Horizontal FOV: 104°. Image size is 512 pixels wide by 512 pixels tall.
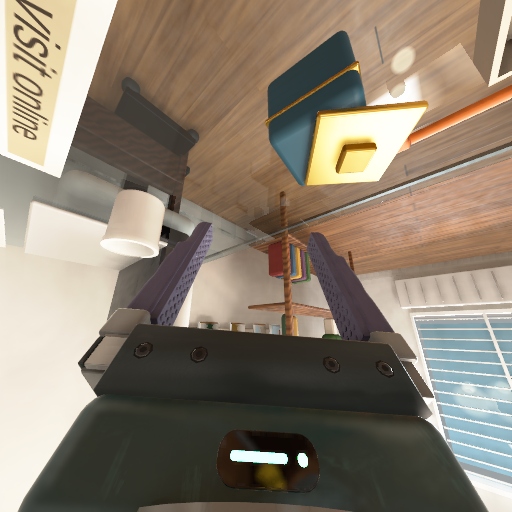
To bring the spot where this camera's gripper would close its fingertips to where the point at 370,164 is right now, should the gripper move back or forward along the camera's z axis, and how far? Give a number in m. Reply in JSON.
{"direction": "forward", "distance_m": 0.041}

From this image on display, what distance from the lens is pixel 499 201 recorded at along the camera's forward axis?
1.67m

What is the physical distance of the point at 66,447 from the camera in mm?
37

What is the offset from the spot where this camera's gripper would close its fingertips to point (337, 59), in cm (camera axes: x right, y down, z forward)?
(6.6, -15.3, 0.4)

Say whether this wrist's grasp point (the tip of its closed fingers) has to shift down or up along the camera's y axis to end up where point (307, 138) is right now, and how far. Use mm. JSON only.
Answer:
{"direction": "up", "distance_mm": 96}

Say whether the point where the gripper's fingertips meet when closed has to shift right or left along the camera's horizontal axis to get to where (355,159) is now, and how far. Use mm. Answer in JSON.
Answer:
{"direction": "right", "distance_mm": 91}

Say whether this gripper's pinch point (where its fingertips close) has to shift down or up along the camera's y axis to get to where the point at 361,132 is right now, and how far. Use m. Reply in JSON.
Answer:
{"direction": "up", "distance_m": 0.092}

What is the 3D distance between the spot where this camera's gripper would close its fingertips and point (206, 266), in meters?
1.58

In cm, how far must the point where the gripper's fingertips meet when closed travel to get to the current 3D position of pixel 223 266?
169.4

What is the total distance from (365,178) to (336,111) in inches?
3.71

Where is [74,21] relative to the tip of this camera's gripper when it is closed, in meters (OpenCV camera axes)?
(-0.167, -0.193, 0.010)

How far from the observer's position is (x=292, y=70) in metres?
0.20

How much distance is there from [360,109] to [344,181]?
0.268 feet

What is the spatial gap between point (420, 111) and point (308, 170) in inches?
3.81

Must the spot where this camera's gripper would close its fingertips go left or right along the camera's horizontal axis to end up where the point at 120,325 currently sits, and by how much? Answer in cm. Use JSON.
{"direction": "left", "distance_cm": 5.1}

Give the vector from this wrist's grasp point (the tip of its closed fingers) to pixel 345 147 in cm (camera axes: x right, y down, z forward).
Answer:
(7.9, -8.4, 1.6)

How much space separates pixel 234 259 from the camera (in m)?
1.96

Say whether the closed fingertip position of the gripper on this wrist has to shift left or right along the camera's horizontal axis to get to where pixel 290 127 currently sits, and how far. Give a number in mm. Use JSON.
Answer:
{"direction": "right", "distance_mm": 28}

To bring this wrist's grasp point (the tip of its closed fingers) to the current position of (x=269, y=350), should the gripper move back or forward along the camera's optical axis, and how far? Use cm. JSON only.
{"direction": "back", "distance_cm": 11.0}

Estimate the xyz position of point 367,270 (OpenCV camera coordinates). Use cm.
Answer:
(201.8, 26.2, 359.7)
